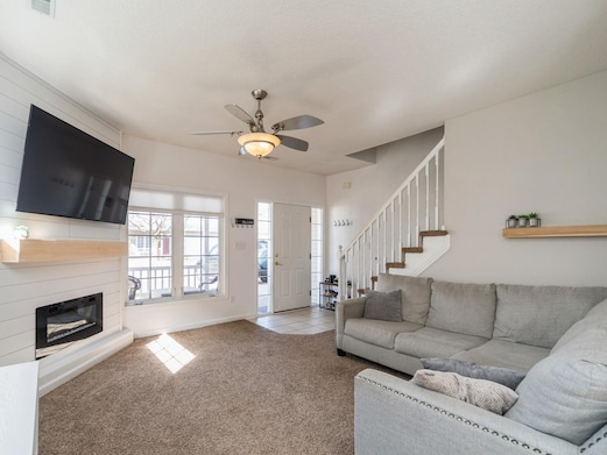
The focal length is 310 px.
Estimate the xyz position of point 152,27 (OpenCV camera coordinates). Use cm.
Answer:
(-101, -133, 197)

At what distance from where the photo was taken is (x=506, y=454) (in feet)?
3.61

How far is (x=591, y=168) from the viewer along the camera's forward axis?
2872 mm

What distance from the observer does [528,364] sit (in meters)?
2.28

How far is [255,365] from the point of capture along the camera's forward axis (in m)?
3.13

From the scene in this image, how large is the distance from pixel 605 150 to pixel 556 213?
1.97 ft

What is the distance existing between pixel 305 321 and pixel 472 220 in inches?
111

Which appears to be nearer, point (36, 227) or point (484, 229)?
point (36, 227)

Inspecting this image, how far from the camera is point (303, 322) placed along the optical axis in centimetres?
491

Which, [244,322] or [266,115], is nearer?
[266,115]

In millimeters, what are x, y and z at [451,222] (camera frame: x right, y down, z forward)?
(1658, -52, 3655)

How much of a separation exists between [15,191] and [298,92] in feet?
8.53

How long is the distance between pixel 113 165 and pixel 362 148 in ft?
10.9

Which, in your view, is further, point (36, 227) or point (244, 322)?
point (244, 322)

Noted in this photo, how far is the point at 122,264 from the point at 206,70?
8.79 ft

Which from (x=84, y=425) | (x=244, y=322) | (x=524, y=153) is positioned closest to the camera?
(x=84, y=425)

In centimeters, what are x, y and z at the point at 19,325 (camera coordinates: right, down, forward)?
(-238, 82, 238)

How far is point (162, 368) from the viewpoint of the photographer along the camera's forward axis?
3.01m

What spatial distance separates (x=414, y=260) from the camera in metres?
3.88

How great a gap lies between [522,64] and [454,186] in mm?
1327

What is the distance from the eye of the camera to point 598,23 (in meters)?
2.19

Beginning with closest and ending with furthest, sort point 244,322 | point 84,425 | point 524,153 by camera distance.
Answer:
point 84,425 < point 524,153 < point 244,322

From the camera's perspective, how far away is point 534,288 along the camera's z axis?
9.29 feet
